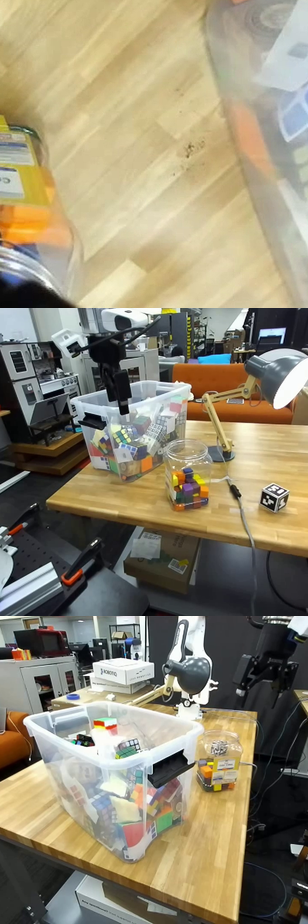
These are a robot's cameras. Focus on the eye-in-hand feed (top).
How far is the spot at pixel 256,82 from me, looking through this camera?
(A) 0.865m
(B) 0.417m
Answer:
(B)
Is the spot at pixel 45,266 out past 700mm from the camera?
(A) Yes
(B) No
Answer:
(B)
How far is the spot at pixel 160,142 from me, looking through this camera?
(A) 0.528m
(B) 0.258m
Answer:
(A)
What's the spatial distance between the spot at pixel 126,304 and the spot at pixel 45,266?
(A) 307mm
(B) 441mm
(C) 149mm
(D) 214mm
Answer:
(D)
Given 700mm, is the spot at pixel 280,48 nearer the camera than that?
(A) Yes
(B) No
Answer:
(A)
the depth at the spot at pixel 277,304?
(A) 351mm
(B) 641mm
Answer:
(B)
